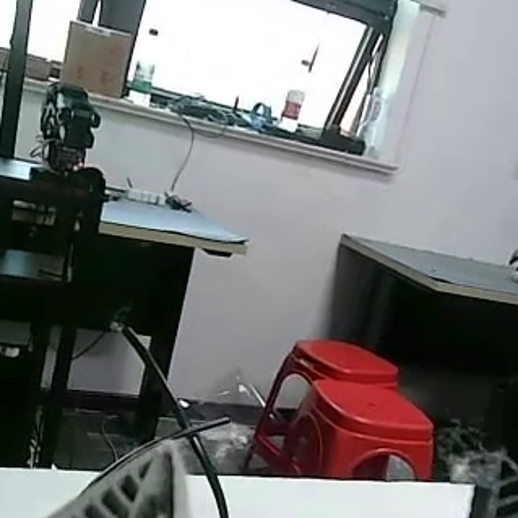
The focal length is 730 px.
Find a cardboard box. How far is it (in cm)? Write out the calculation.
Pixel: (98, 52)
Endpoints: (66, 53), (126, 65)
Size in the image = √((126 − 66)² + (65 − 53)²) = 61 px
Real size ≈ 10.9 cm
Distance = focal length × real size / size in the image = 730 × 10.9 / 61 = 130.4 cm
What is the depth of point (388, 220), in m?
1.623
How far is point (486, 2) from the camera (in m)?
1.508
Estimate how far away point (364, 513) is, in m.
0.458
